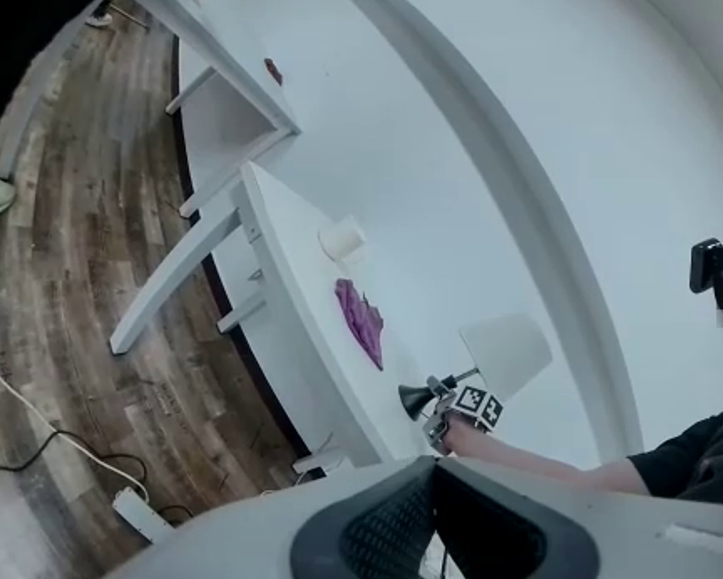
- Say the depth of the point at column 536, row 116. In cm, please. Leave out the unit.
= 70.1
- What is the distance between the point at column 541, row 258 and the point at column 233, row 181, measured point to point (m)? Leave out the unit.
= 1.416
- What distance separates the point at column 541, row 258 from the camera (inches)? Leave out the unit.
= 31.4
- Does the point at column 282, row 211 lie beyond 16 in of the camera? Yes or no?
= Yes.
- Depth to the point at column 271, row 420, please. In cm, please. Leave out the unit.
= 108.4
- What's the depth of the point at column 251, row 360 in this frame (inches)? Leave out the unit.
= 44.7
